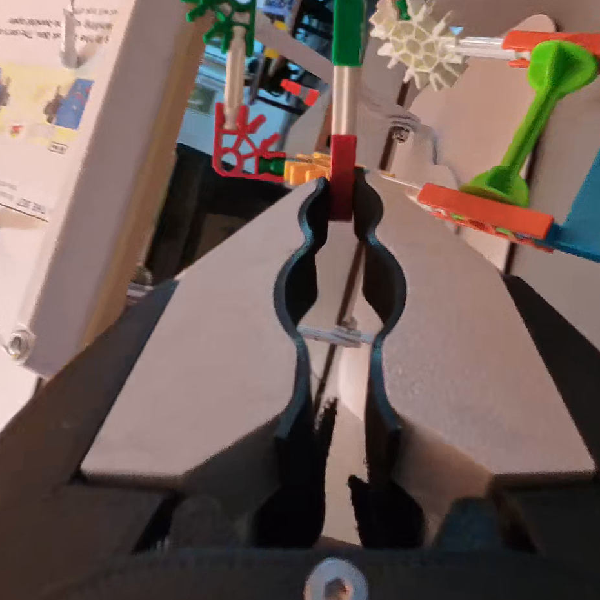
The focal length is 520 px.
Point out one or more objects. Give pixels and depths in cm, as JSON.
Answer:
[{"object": "red connector", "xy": [342, 170], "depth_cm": 12.7}, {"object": "green sleeve", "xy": [350, 15], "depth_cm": 11.1}]

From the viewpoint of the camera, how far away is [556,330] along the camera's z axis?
8.2 centimetres

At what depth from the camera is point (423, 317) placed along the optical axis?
8.6 cm

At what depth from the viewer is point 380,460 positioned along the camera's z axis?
0.256ft

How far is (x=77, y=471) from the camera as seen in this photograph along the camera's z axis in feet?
0.228

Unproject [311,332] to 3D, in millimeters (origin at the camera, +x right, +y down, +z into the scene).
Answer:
(8, 16, 306)

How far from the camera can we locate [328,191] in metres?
0.124

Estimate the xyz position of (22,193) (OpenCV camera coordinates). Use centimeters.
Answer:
(-13.1, -5.4, 25.5)

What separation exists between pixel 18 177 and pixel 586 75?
0.250 m

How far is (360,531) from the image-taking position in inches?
10.63

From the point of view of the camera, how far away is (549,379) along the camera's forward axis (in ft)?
0.245

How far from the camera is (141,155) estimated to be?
0.707 feet
